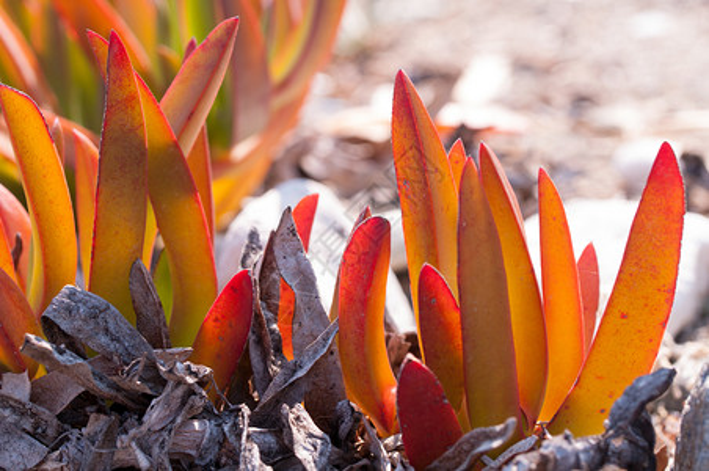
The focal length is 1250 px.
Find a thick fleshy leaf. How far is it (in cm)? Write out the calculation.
Position in the image: (178, 217)
Edge pixels: (96, 35), (190, 343)
Size in pixels = √((190 − 96)² + (343 − 35)²) = 322 px
True size ≈ 8.5 cm
Depth = focal length × true size ÷ size in pixels = 1250 × 8.5 ÷ 322 = 33.0 cm
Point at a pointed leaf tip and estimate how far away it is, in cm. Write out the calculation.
Position in the image: (634, 303)
Edge pixels: (587, 432), (678, 165)
Size in pixels = √((678 − 587)² + (432 − 165)²) = 282 px
True size ≈ 7.1 cm
Depth = focal length × true size ÷ size in pixels = 1250 × 7.1 ÷ 282 = 31.5 cm
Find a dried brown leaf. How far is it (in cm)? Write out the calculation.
Position in the image: (309, 322)
Edge pixels: (284, 211), (331, 429)
Size in pixels = √((331 − 284)² + (429 − 211)²) = 223 px
True size ≈ 5.9 cm
Depth = focal length × true size ÷ size in pixels = 1250 × 5.9 ÷ 223 = 33.1 cm
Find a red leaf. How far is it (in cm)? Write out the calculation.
Position in the image: (226, 330)
Edge pixels: (210, 394), (243, 270)
Size in pixels = √((243 − 210)² + (394 − 270)²) = 128 px
True size ≈ 3.3 cm
Depth = focal length × true size ÷ size in pixels = 1250 × 3.3 ÷ 128 = 32.2 cm
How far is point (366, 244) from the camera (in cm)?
30.4
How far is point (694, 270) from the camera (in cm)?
48.4
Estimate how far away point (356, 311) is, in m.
0.314
